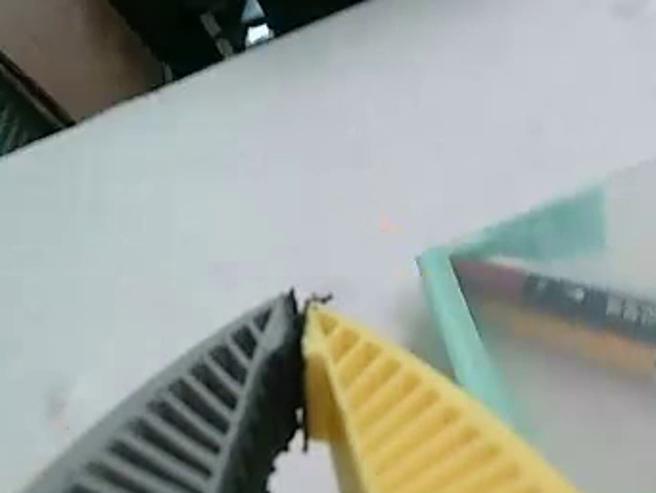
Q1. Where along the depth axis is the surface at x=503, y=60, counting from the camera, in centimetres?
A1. Roughly 40.6 cm from the viewpoint.

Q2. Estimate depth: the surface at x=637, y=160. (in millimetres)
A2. About 312 mm.

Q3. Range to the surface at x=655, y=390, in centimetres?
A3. 24.0 cm from the camera.

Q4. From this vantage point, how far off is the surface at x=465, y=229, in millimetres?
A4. Around 329 mm.

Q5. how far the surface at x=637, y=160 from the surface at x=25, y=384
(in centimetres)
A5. I get 27.4 cm.

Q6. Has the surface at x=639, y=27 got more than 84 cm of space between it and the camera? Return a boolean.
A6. false

